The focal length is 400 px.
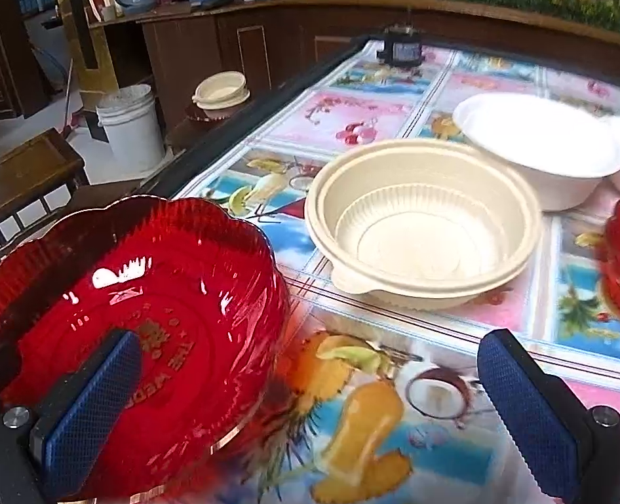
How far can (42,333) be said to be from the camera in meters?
0.23

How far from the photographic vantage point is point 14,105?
9.157 feet

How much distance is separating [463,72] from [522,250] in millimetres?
424

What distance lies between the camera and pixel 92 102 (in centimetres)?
199.2

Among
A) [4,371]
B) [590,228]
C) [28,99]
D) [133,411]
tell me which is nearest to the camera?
[4,371]

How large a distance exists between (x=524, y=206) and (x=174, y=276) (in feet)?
0.76

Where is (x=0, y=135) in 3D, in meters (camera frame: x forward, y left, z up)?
(2.627, 2.689, 0.928)

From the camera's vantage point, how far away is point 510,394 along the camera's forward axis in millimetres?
89

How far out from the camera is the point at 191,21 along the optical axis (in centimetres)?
130.1

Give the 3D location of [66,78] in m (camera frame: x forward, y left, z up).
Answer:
(3.196, 2.427, 1.661)

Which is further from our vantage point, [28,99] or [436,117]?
[28,99]

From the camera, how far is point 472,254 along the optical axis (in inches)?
10.19

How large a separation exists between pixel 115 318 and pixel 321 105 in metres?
0.33

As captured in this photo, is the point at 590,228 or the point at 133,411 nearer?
the point at 133,411

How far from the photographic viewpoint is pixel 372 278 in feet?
0.64

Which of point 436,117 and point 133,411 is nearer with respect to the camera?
point 133,411

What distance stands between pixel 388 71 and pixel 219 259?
16.33 inches

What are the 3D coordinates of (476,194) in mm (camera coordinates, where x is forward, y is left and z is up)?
(270, -119, 39)

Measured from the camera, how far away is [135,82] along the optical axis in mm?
1895

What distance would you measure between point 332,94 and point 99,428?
0.47 meters

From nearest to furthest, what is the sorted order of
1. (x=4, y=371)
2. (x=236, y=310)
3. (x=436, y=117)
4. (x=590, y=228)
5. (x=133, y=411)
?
1. (x=4, y=371)
2. (x=133, y=411)
3. (x=236, y=310)
4. (x=590, y=228)
5. (x=436, y=117)

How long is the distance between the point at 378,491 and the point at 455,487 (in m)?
0.04

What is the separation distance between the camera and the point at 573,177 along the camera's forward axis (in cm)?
22.6
